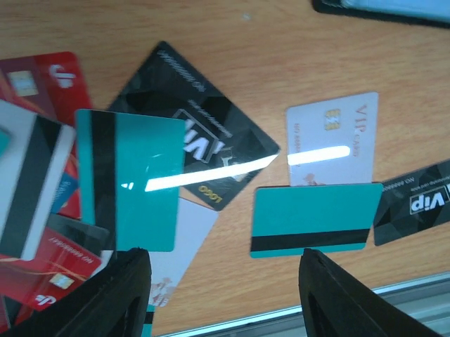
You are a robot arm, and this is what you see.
Tell me the sideways offset of the black VIP card at pixel (210, 151) relative to the end effector. [centimetres] Return JSON. Count right as positive.
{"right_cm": -0.8}
For this frame, decide whether the end effector is aligned with the white VIP card at pixel (330, 137) to within 4.6 cm. Return JSON.
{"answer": false}
Must the jaws be moved left so they line up with the teal card at pixel (130, 180)? Return JSON.
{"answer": true}
